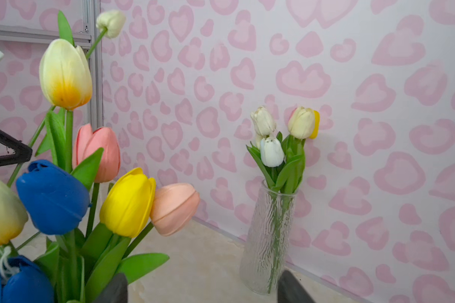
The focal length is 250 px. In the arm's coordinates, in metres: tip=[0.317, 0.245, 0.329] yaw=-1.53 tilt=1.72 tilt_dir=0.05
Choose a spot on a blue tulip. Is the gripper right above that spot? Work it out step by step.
Blue tulip: pixel (53, 195)
Spot straight below the gripper: below the picture
Offset right in the picture ~ -0.081 m
Offset up in the picture ~ 0.053 m
Picture right, in the arm's axes = (cos(yaw), sin(yaw)) = (cos(-1.53), sin(-1.53)) = (0.041, -0.999)
Picture up, in the arm's axes = (-sin(yaw), cos(yaw)) = (0.999, 0.041)
Move = offset right * picture right + offset up * picture up = -0.081 * (0.041, -0.999) + 0.053 * (0.999, 0.041) = (0.050, 0.083) m
New position = tip + move = (0.317, 0.245) + (0.050, 0.083) = (0.367, 0.328) m
Length of the move = sqrt(0.050**2 + 0.083**2) = 0.097 m
Lined up (within 0.02 m)? 0.097 >= 0.02, so no
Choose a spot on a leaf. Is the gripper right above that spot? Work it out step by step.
Leaf: pixel (136, 265)
Spot straight below the gripper: below the picture
Offset right in the picture ~ -0.042 m
Offset up in the picture ~ 0.086 m
Picture right, in the arm's axes = (cos(yaw), sin(yaw)) = (cos(-1.53), sin(-1.53)) = (0.041, -0.999)
Picture up, in the arm's axes = (-sin(yaw), cos(yaw)) = (0.999, 0.041)
Move = offset right * picture right + offset up * picture up = -0.042 * (0.041, -0.999) + 0.086 * (0.999, 0.041) = (0.084, 0.045) m
New position = tip + move = (0.317, 0.245) + (0.084, 0.045) = (0.401, 0.290) m
Length of the move = sqrt(0.084**2 + 0.045**2) = 0.095 m
Lined up (within 0.02 m)? 0.095 >= 0.02, so no
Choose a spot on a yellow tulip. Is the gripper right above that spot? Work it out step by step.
Yellow tulip: pixel (129, 202)
Spot straight below the gripper: below the picture
Offset right in the picture ~ -0.047 m
Offset up in the picture ~ 0.085 m
Picture right, in the arm's axes = (cos(yaw), sin(yaw)) = (cos(-1.53), sin(-1.53)) = (0.041, -0.999)
Picture up, in the arm's axes = (-sin(yaw), cos(yaw)) = (0.999, 0.041)
Move = offset right * picture right + offset up * picture up = -0.047 * (0.041, -0.999) + 0.085 * (0.999, 0.041) = (0.083, 0.050) m
New position = tip + move = (0.317, 0.245) + (0.083, 0.050) = (0.400, 0.295) m
Length of the move = sqrt(0.083**2 + 0.050**2) = 0.097 m
Lined up (within 0.02 m)? 0.097 >= 0.02, so no
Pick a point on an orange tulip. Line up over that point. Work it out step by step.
Orange tulip: pixel (91, 141)
Spot straight below the gripper: below the picture
Offset right in the picture ~ -0.085 m
Offset up in the picture ~ 0.118 m
Picture right, in the arm's axes = (cos(yaw), sin(yaw)) = (cos(-1.53), sin(-1.53)) = (0.041, -0.999)
Picture up, in the arm's axes = (-sin(yaw), cos(yaw)) = (0.999, 0.041)
Move = offset right * picture right + offset up * picture up = -0.085 * (0.041, -0.999) + 0.118 * (0.999, 0.041) = (0.114, 0.090) m
New position = tip + move = (0.317, 0.245) + (0.114, 0.090) = (0.431, 0.335) m
Length of the move = sqrt(0.114**2 + 0.090**2) = 0.145 m
Lined up to begin with (within 0.02 m)? 0.145 >= 0.02, so no
